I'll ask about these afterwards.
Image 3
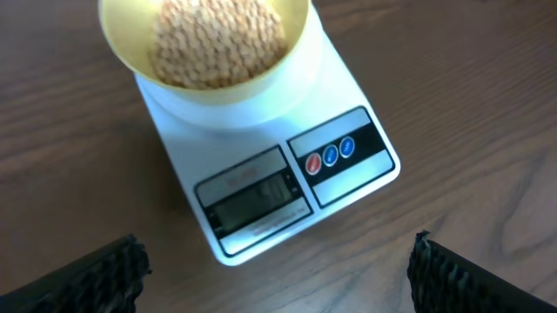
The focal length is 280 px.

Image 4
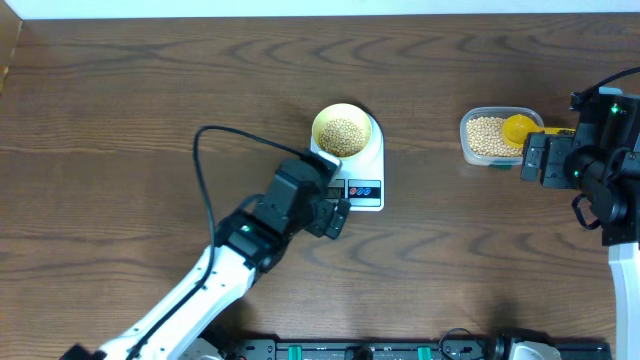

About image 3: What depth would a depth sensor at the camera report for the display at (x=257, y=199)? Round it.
20 cm

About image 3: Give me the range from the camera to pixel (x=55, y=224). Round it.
20 cm

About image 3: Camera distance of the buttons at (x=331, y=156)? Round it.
21 cm

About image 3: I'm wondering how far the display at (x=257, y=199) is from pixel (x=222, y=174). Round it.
3 cm

